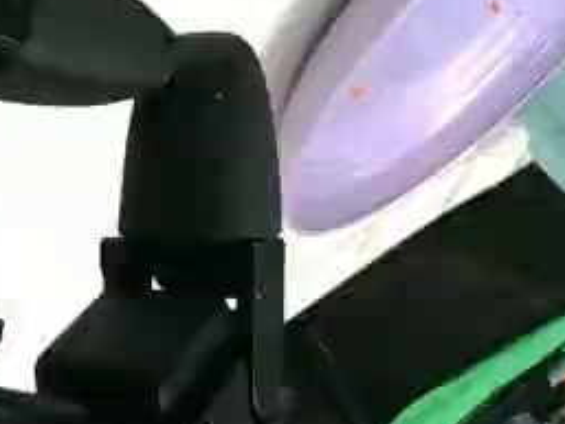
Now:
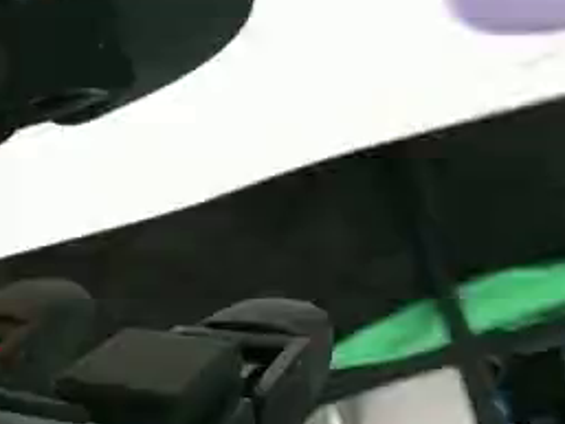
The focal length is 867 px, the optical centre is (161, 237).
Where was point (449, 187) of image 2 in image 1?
[340, 339]
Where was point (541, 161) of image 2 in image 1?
[409, 287]
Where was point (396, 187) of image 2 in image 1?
[294, 356]
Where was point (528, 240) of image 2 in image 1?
[427, 362]
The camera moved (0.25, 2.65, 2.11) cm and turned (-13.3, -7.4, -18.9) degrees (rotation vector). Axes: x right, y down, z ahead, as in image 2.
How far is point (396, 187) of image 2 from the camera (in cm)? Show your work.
Match in image 1: (294, 356)
Lens distortion: small
Without the rotation = (294, 356) rotated by (13.3, 7.4, 18.9) degrees = (394, 214)
Disparity in y = 214 − 187 = 27 px
Pixels from centre = 214 − 237 = -23 px
Depth = (focal length × move down − pixels from centre × move ahead) ÷ disparity = (867 × 2.65 − (-23) × 2.11) ÷ 27 = (2297.55 − (-48.53)) ÷ 27 = 2346.08 ÷ 27 = 86.9 cm
